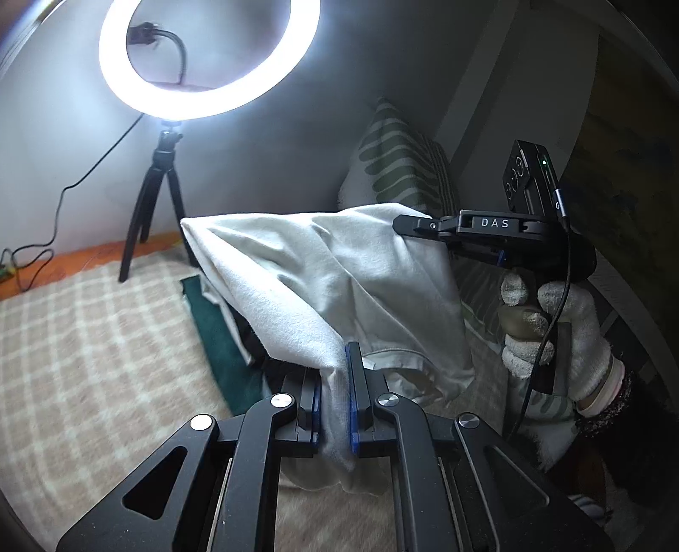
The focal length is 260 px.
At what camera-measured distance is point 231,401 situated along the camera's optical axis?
186 millimetres

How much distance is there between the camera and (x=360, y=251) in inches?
6.47

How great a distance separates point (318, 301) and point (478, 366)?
38.4 centimetres

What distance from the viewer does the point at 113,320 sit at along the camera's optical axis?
0.672ft

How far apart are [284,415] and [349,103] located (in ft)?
2.074

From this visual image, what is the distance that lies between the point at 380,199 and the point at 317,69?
35.0cm

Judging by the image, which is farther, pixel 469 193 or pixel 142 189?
pixel 469 193

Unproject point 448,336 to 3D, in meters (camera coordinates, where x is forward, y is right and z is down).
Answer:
(0.157, 0.073, 0.034)

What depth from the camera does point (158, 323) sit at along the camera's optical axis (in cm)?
23.2

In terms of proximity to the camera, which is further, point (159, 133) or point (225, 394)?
point (159, 133)

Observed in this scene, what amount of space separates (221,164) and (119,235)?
0.679ft

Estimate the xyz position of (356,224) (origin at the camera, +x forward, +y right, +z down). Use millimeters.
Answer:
(173, 14, -40)

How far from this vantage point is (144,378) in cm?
17.8

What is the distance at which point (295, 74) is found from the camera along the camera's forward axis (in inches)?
14.23

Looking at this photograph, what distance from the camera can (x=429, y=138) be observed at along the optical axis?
0.828 meters

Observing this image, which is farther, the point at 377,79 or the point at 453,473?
the point at 377,79

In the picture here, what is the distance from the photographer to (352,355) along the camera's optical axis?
0.104m

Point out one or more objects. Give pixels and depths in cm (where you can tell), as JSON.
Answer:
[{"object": "checked bed cover", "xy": [97, 339]}, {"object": "small black tripod", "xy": [146, 198], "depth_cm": 24.6}, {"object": "small white garment", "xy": [323, 271], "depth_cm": 14.5}, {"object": "lit ring light", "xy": [208, 54]}, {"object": "leaf-patterned pillow", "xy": [398, 165], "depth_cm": 59.2}]
